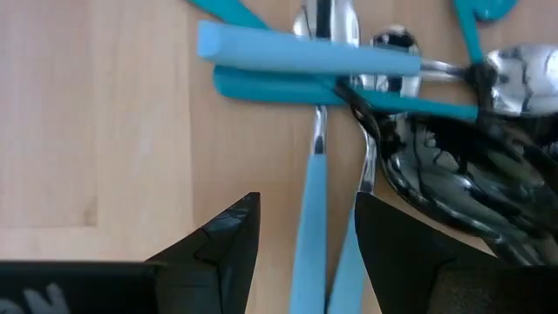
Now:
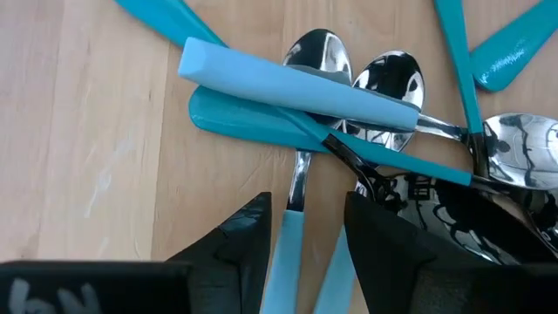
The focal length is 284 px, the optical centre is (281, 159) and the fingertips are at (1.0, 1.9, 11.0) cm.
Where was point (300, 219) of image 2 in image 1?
[323, 163]
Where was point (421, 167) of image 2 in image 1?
[427, 108]
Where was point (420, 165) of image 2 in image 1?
[426, 106]
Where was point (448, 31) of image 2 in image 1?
out of view
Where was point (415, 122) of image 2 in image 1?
[418, 68]
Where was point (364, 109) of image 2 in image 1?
[370, 65]
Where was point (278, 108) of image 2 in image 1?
[291, 73]
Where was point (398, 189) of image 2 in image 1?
[399, 131]
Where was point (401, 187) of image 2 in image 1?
[401, 128]
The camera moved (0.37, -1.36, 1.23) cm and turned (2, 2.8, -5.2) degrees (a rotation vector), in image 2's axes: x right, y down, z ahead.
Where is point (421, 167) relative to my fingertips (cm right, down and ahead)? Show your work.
Same point in image 1: (427, 108)
Lens distortion: small
Corrected for the turn = (427, 108) rotated by (-2, -2.8, 5.2) degrees = (413, 132)
Parallax in y = 132 − 167 = -35 px
Pixels from centre = 132 − 159 = -27 px
Depth = (focal length × move down − pixels from centre × move ahead) ÷ parallax = (284 × (-1.36) − (-27) × 1.23) ÷ (-35) = (-386.24 − (-33.21)) ÷ (-35) = -353.03 ÷ (-35) = 10.1 cm
Right of the camera = (x − centre x) × depth ÷ focal length = (421 − 281) × 10.1 ÷ 284 = 5.0 cm
Down from the camera = (y − centre y) × depth ÷ focal length = (167 − 159) × 10.1 ÷ 284 = 0.3 cm
Offset = (right, down, depth) − fingertips = (5.0, 0.3, 10.1) − (1.0, 1.9, 11.0) = (4.0, -1.6, -0.9) cm
If I closed now, would that point be between the fingertips? maybe
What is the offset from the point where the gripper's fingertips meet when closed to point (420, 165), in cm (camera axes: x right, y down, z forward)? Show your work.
Same point in image 1: (426, 106)
Lens distortion: small
Corrected for the turn = (426, 106) rotated by (-2, -2.8, 5.2) degrees = (412, 130)
Parallax in y = 130 − 165 = -35 px
Pixels from centre = 130 − 159 = -29 px
Depth = (focal length × move down − pixels from centre × move ahead) ÷ parallax = (284 × (-1.36) − (-29) × 1.23) ÷ (-35) = (-386.24 − (-35.67)) ÷ (-35) = -350.57 ÷ (-35) = 10.0 cm
Right of the camera = (x − centre x) × depth ÷ focal length = (420 − 281) × 10.0 ÷ 284 = 4.9 cm
Down from the camera = (y − centre y) × depth ÷ focal length = (165 − 159) × 10.0 ÷ 284 = 0.2 cm
Offset = (right, down, depth) − fingertips = (4.9, 0.2, 10.0) − (1.0, 1.9, 11.0) = (3.9, -1.7, -1.0) cm
If I closed now, would that point be between the fingertips? no
